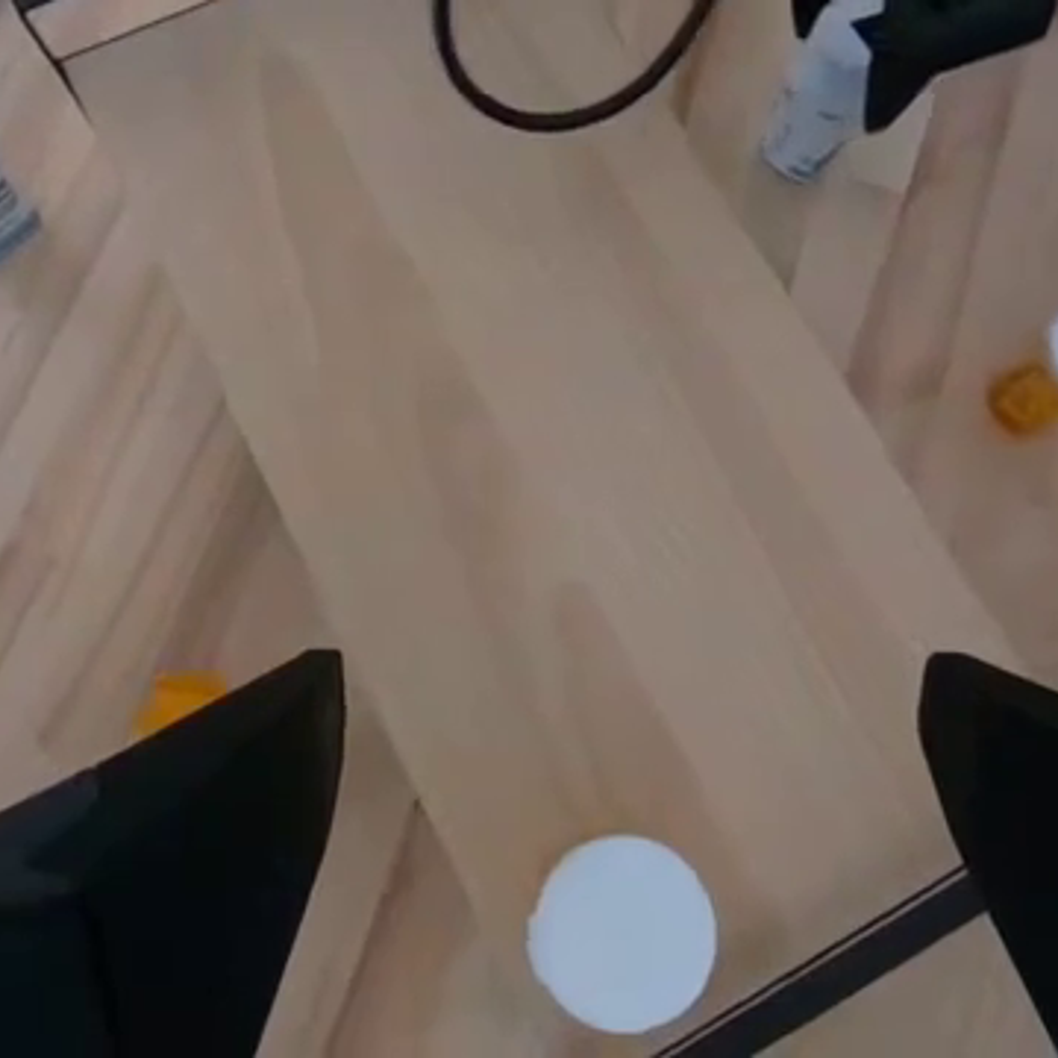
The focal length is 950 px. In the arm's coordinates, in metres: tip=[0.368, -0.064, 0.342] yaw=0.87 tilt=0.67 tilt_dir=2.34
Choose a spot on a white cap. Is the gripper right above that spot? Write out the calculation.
White cap: pixel (624, 933)
Spot straight below the gripper: (547, 794)
Gap right in the picture: about 0.015 m
Gap up in the picture: about -0.036 m
Picture right, in the arm's axes = (cos(yaw), sin(yaw)) = (cos(0.87), sin(0.87)) = (0.645, 0.764)
Picture up, in the arm's axes = (-sin(yaw), cos(yaw)) = (-0.764, 0.645)
Move = gap right * picture right + gap up * picture up = 0.015 * (0.645, 0.764) + (-0.036) * (-0.764, 0.645) = (0.037, -0.012) m
Target = tip + move = (0.368, -0.064) + (0.037, -0.012) = (0.405, -0.076) m
Length of the move = sqrt(0.037^2 + (-0.012)^2) = 0.039 m
Lined up (within 0.02 m)? 0.039 >= 0.02, so no
